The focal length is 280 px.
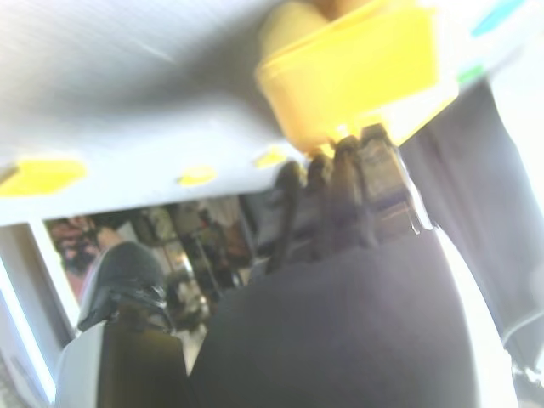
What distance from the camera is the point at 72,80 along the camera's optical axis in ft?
0.393

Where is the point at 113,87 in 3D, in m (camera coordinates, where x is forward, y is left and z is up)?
(0.134, 0.086, 0.063)

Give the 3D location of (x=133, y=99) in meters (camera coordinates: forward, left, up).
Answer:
(0.151, 0.085, 0.064)

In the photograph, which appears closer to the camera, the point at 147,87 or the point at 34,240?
the point at 147,87

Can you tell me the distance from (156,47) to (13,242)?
39.1cm

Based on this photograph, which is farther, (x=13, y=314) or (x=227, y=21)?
(x=13, y=314)

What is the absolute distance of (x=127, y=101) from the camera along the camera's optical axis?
5.87 inches

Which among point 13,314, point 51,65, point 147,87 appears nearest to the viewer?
point 51,65

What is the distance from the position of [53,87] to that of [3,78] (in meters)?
0.018

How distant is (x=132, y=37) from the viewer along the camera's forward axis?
0.113 m

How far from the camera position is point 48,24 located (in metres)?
0.093

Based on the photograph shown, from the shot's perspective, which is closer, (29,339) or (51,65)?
(51,65)

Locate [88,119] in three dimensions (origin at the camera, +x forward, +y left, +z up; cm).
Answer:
(14.9, 10.9, 5.3)

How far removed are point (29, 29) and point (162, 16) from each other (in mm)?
45

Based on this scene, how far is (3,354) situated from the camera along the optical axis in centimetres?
31.8

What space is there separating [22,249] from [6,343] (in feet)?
0.379

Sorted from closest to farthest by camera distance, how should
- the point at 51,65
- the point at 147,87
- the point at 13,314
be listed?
1. the point at 51,65
2. the point at 147,87
3. the point at 13,314

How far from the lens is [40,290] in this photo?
356 millimetres

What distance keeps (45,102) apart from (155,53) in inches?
2.15

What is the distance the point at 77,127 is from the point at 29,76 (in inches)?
1.81

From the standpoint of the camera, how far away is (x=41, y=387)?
1.048 feet

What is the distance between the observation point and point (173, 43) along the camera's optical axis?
126 millimetres

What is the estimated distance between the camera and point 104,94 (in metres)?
0.137
